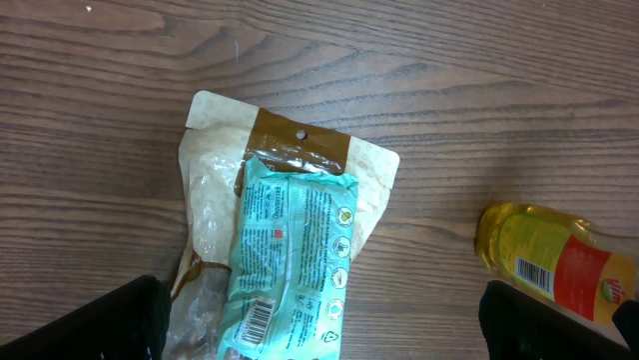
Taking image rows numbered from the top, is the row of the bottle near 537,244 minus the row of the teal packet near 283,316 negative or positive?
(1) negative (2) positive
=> (1) negative
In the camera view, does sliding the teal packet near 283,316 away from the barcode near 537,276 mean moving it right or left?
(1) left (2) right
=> (1) left
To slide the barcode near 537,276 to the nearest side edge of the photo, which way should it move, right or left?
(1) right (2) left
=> (1) right
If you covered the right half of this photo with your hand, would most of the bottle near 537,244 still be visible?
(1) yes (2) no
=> (2) no
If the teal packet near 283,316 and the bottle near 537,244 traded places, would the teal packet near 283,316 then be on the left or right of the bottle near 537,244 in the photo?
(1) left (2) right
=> (2) right
